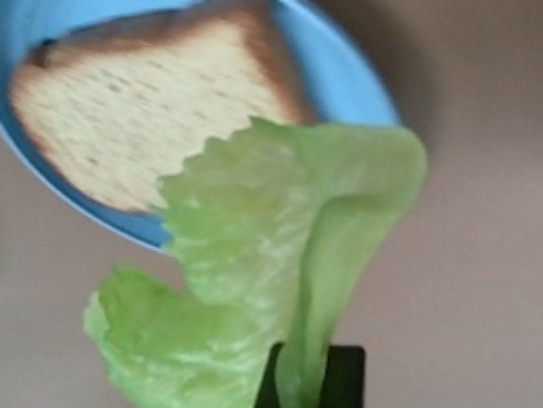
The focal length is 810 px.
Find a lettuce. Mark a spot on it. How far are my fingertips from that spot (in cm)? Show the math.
Where the fingertips would meet: at (321, 394), depth ≈ 16.4 cm
Lettuce: at (255, 255), depth ≈ 14.2 cm
Forward = object depth - fingertip depth = 14.2 - 16.4 = -2.2 cm
Right of the fingertips ≈ -1.0 cm
Down from the fingertips ≈ -3.3 cm
Straight-line distance = √(forward² + right² + down²) = √((-2.2)² + (-1.0)² + (-3.3)²) = 4.1 cm
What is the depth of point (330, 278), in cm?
14.1
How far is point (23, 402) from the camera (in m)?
0.678
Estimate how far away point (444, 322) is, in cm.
46.9
